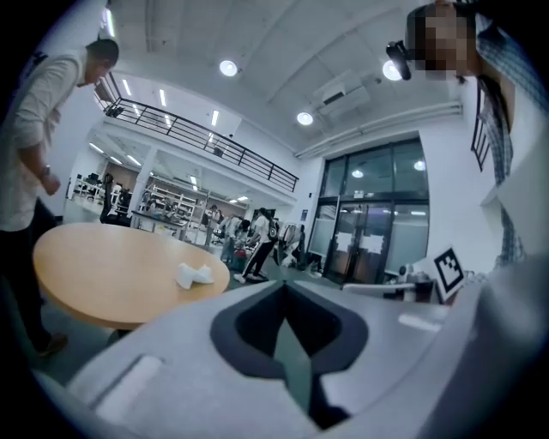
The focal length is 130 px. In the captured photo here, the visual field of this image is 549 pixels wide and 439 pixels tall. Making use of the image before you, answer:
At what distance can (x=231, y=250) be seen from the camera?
2426mm

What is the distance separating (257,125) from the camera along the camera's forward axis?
3.549 metres

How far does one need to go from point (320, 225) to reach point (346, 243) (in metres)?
1.000

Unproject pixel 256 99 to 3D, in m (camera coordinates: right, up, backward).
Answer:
(-0.588, 3.611, -3.122)

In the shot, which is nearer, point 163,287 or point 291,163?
point 163,287

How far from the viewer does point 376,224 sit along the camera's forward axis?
7.566ft

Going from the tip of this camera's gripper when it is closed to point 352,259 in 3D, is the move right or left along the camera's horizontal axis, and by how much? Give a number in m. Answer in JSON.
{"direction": "right", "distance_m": 1.663}

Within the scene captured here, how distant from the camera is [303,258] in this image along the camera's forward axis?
11.010ft

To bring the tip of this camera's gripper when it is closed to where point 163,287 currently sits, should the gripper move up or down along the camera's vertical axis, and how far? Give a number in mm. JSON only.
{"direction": "down", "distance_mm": 191}

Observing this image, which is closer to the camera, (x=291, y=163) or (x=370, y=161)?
(x=370, y=161)

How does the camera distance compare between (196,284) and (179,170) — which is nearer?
(196,284)

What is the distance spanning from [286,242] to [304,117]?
346.2 cm

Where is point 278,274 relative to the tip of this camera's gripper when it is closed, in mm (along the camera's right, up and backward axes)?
(38, -1143, -2465)

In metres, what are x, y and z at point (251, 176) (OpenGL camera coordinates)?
(-0.681, 1.165, -3.486)

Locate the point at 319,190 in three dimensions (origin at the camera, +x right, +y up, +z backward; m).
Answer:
(1.340, 0.838, -3.846)

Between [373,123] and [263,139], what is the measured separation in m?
3.186

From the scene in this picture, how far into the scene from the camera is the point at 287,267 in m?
3.246

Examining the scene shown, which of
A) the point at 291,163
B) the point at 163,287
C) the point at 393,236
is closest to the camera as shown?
the point at 163,287

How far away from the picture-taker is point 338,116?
292.9 cm

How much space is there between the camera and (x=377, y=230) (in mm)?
2244

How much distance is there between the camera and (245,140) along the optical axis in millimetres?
3577

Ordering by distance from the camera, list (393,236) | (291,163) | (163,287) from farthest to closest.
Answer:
(291,163), (393,236), (163,287)

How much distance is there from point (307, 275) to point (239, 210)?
4.217 metres

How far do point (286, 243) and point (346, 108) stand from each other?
160.97 inches

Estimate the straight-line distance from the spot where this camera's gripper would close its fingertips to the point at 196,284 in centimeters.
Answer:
50.8

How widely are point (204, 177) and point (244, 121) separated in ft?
7.150

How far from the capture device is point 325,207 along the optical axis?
3.629 metres
